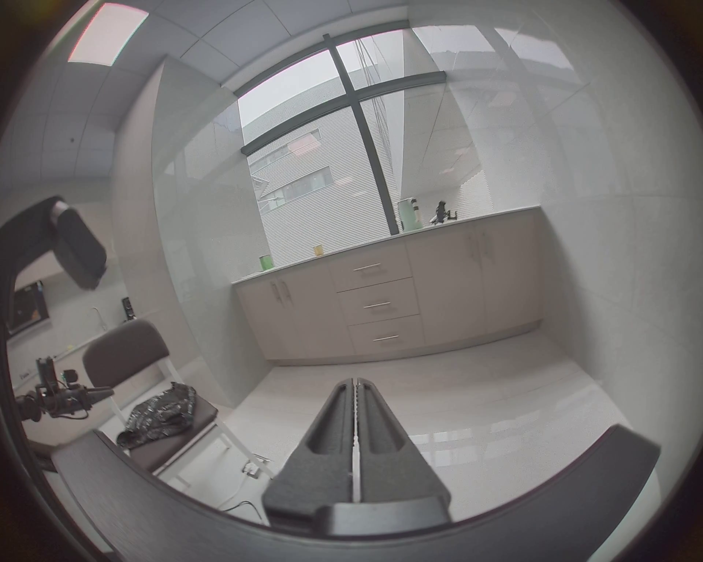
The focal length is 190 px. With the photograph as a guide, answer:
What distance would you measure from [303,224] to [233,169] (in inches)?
33.45

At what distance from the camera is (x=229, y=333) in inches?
45.72

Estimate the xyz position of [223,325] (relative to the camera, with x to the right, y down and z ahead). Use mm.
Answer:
(-882, 306, 1132)

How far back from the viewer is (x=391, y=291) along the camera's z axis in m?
1.034

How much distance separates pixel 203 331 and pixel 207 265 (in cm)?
43.6

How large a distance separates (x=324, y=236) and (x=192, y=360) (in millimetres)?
1401

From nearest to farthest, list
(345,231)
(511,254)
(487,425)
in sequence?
(487,425), (511,254), (345,231)

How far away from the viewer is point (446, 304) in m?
0.977

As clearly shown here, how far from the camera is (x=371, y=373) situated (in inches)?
44.84

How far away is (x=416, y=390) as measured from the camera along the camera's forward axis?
89.5 centimetres

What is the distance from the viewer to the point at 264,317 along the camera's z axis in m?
1.307

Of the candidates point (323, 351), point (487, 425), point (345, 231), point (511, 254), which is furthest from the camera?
point (345, 231)

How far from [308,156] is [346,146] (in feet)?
1.164

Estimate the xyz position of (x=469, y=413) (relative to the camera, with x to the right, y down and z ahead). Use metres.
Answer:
(0.513, 0.579, 0.641)

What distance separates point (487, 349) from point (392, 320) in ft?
2.086

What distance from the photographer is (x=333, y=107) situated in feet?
4.206

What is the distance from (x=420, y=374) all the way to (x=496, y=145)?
1.533 metres

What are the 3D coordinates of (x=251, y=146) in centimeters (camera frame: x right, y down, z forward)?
(-100.6, -134.8, 151.0)

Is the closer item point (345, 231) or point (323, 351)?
point (323, 351)

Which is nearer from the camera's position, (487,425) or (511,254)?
(487,425)

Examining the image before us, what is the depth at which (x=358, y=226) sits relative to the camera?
61.23 inches

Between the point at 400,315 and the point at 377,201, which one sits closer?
the point at 400,315

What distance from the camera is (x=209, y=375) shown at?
3.167 feet
